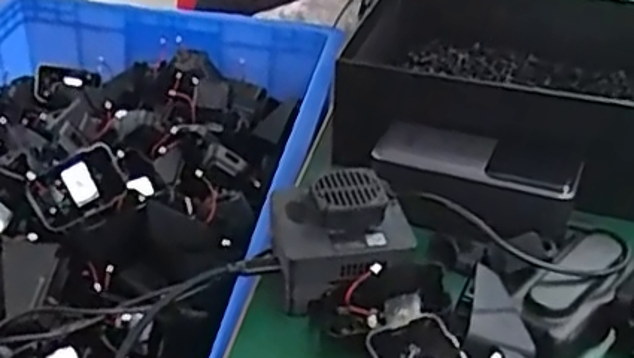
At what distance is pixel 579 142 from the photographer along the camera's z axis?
576mm

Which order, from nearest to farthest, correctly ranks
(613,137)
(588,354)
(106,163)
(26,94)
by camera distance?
1. (588,354)
2. (613,137)
3. (106,163)
4. (26,94)

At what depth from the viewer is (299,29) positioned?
0.93 metres

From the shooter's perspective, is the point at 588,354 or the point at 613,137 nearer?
the point at 588,354

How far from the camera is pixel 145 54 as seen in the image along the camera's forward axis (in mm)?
957

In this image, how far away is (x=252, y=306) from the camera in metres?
0.50

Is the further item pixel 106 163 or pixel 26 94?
pixel 26 94

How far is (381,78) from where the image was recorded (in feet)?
1.93

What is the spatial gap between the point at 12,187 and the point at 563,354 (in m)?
0.40

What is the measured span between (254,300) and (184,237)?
0.11 meters

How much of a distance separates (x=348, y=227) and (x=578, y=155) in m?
0.19

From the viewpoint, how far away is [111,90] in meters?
0.90

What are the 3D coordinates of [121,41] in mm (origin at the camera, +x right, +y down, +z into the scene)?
(-227, -159, 973)

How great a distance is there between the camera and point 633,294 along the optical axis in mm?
472

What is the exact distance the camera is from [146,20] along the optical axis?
3.193 ft

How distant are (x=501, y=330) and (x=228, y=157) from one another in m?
0.34

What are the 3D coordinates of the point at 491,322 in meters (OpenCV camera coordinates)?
(0.090, 0.075, 0.433)

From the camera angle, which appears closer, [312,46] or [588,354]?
[588,354]

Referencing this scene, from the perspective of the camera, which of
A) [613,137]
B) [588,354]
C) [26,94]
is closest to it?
[588,354]

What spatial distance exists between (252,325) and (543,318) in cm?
16.8

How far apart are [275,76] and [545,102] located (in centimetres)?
44.0

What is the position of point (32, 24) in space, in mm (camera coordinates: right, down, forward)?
(-333, -179, 975)

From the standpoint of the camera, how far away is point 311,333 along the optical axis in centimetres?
48.0
